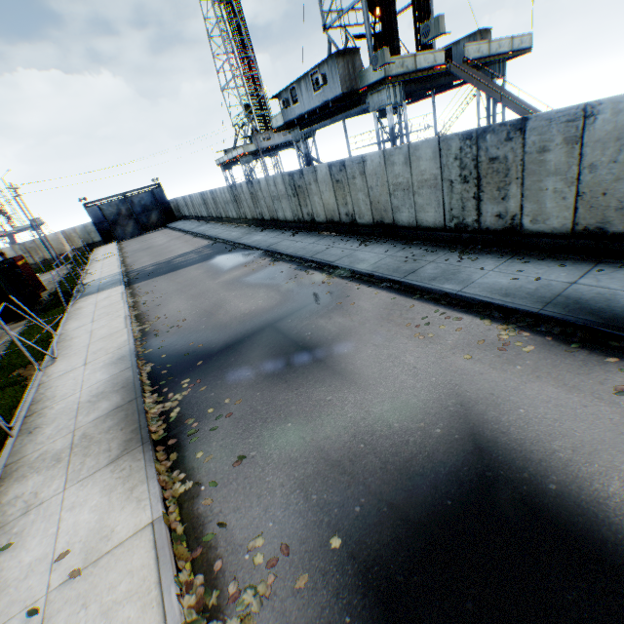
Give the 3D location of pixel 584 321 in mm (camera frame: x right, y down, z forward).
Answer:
(5091, 173, 5828)

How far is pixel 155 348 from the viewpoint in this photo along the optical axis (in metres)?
10.2

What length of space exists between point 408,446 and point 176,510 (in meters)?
3.68

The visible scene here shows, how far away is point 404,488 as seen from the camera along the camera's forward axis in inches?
165

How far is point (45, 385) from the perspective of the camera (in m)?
9.45

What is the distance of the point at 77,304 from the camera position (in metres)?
17.7

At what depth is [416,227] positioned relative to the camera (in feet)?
39.1

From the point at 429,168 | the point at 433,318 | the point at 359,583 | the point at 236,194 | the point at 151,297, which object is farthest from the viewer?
the point at 236,194

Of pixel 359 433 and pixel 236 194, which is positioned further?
pixel 236 194

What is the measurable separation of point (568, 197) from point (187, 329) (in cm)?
1164

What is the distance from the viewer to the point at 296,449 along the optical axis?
5211mm

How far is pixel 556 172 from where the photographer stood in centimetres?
759

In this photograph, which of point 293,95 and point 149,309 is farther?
point 293,95

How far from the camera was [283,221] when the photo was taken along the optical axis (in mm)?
21234

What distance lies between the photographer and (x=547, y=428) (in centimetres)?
441

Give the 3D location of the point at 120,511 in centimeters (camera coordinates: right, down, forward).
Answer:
(-296, 308, 481)

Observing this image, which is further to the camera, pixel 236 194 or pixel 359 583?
pixel 236 194

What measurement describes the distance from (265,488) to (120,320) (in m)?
11.4

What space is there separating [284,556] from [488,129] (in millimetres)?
10459

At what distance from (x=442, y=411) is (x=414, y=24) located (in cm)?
2497

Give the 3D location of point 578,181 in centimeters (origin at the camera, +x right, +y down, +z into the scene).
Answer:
(625, -305, 732)

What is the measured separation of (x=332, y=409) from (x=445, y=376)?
2165mm

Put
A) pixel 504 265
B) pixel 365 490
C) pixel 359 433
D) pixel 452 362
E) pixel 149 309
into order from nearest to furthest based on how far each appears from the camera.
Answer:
pixel 365 490 < pixel 359 433 < pixel 452 362 < pixel 504 265 < pixel 149 309
